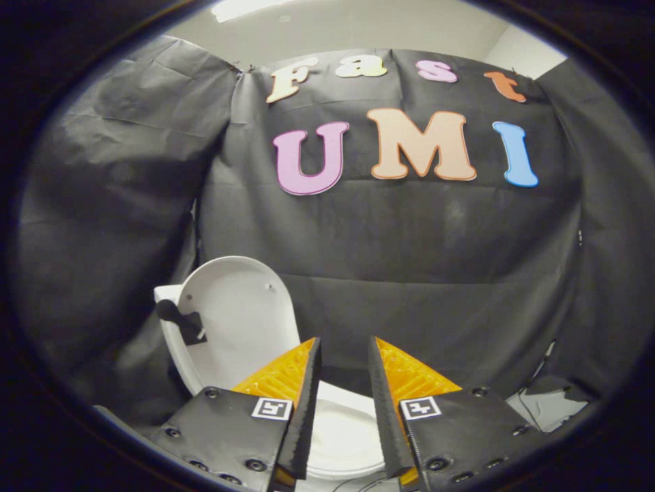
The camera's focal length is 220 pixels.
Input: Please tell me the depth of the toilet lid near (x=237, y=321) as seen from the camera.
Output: 46 centimetres
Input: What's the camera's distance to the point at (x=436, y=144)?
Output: 57 centimetres
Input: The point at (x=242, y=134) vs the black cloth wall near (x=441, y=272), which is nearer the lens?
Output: The black cloth wall near (x=441, y=272)
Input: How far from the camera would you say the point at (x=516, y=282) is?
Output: 53 centimetres
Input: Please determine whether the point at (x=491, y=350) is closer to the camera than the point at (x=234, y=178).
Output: Yes
